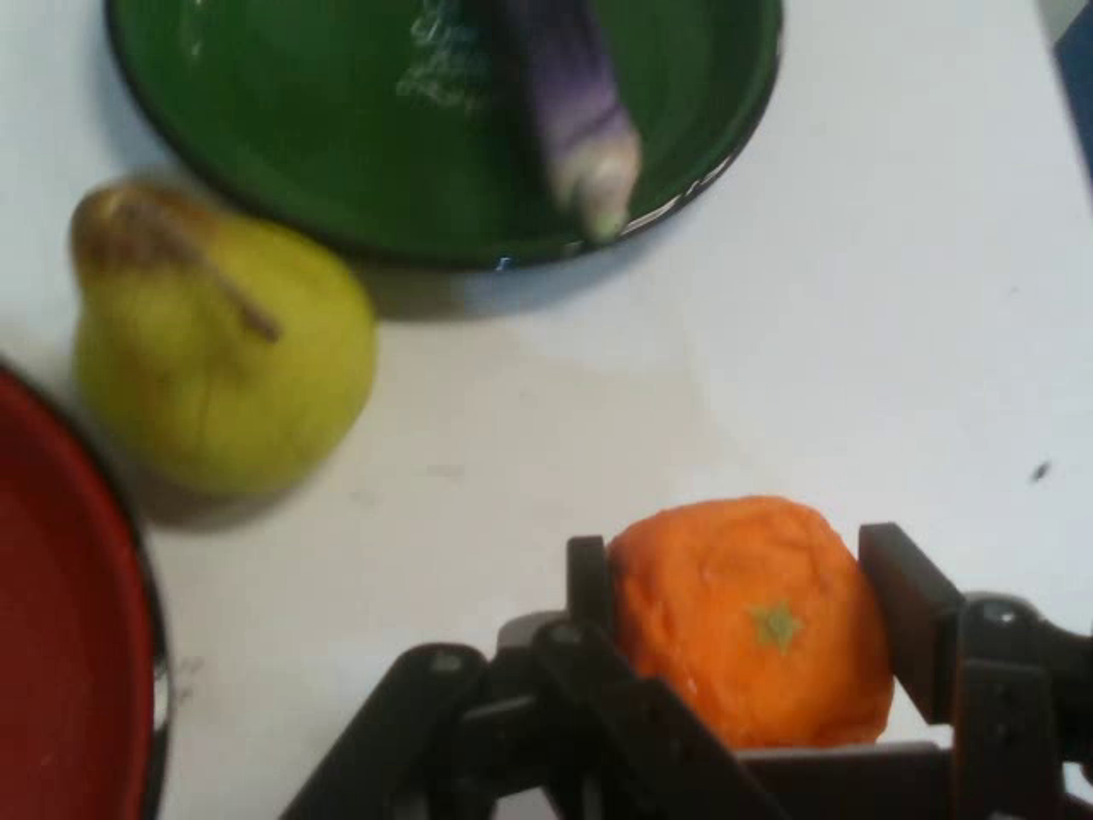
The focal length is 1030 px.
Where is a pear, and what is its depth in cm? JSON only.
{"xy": [212, 352], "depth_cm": 24.4}
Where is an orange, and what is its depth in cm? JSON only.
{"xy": [752, 619], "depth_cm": 15.9}
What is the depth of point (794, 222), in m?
0.362
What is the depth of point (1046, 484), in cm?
33.7
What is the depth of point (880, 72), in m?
0.390
